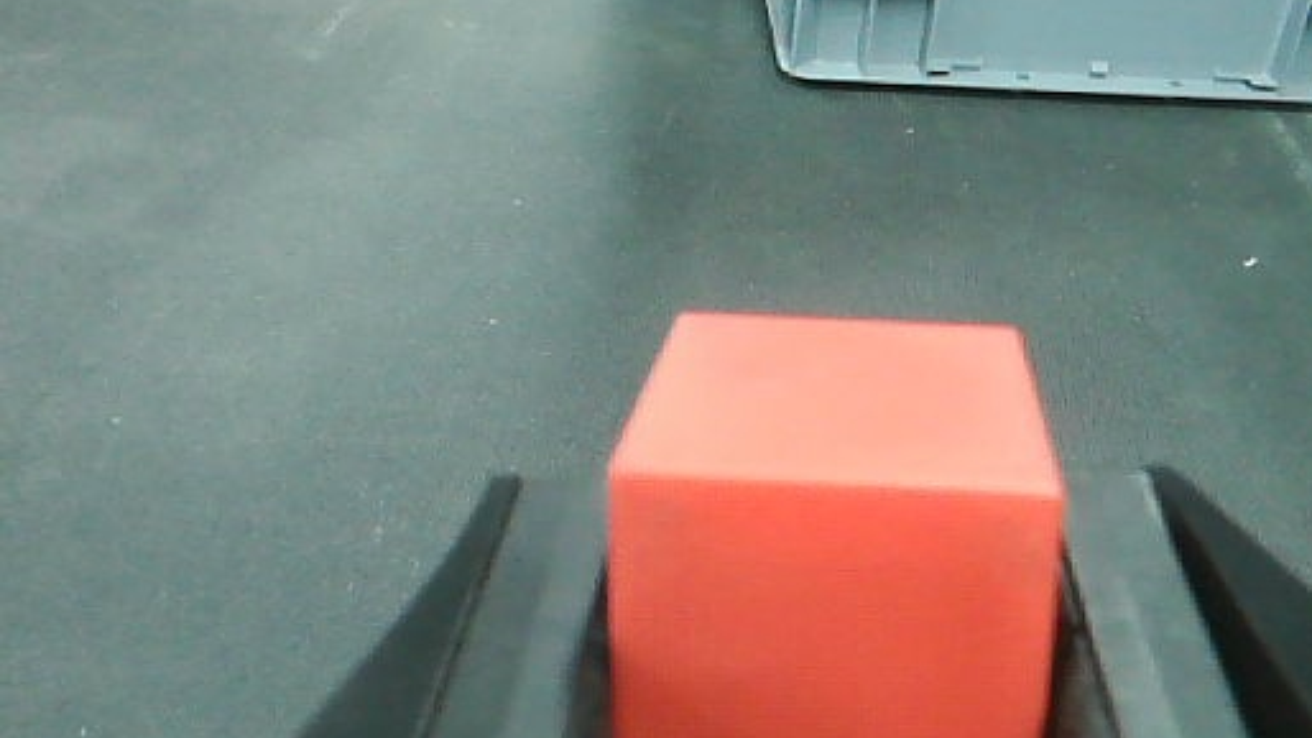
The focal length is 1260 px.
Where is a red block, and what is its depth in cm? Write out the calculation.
Location: (835, 560)
Opposite edges: (610, 572), (1056, 598)
Span in pixels = √((1056 - 610)² + (598 - 572)²) = 447 px
True span ≈ 3.3 cm
Depth = focal length · true span / span in pixels = 1260 · 3.3 / 447 = 9.3 cm
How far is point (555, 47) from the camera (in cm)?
75.8
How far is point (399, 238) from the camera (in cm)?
56.3
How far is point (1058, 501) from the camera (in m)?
0.09
